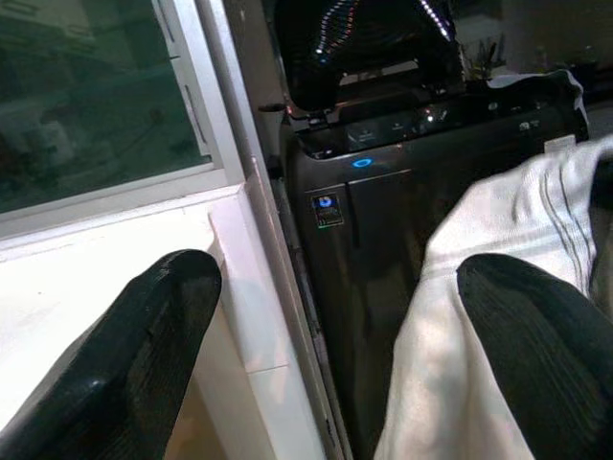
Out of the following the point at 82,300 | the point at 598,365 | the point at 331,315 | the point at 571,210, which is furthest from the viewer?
the point at 331,315

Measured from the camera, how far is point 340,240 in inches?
24.22

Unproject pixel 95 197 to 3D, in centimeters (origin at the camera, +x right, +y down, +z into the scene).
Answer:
(-28.9, -4.3, 52.1)

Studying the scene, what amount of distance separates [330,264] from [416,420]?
18.39 inches

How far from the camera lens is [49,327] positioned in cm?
34.1

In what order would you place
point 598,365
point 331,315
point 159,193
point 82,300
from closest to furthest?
point 598,365
point 82,300
point 159,193
point 331,315

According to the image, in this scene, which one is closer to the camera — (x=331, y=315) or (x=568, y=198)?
(x=568, y=198)

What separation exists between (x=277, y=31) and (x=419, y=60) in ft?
1.049

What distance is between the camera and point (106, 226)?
0.491m

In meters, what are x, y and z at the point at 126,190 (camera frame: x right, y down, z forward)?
(-0.241, -0.052, 0.512)

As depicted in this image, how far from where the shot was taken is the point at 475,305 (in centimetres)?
9.6

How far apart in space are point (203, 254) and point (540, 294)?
0.233 feet

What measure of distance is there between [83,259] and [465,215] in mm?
488

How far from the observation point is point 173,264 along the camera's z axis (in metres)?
0.081

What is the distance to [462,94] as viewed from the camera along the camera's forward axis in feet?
2.592

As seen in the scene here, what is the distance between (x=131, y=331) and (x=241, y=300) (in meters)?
0.454

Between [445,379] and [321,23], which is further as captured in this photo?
[321,23]

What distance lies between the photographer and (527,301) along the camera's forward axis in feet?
0.238

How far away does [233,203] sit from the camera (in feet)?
1.567

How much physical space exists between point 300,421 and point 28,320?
379mm

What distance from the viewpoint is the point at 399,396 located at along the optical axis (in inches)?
6.68

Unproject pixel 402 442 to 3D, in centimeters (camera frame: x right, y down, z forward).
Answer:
(4.0, 9.1, 16.5)

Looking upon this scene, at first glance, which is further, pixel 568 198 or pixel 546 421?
pixel 568 198
